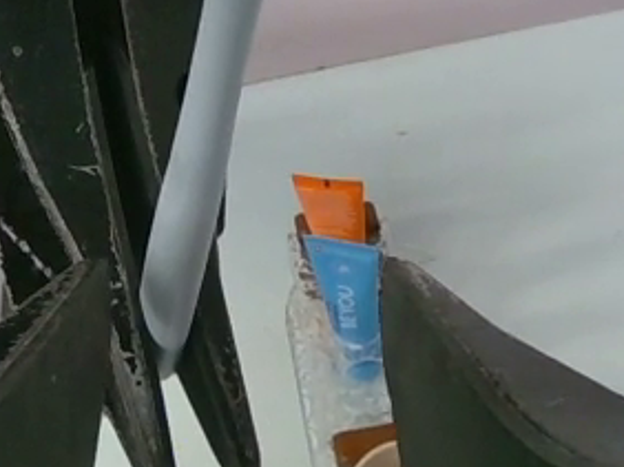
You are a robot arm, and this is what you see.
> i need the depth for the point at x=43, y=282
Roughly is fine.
~20 centimeters
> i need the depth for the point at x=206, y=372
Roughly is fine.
~17 centimeters
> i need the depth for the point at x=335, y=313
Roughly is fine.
~56 centimeters
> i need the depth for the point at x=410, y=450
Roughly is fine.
~13 centimeters
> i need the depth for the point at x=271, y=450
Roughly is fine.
~62 centimeters
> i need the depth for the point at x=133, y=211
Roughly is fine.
~18 centimeters
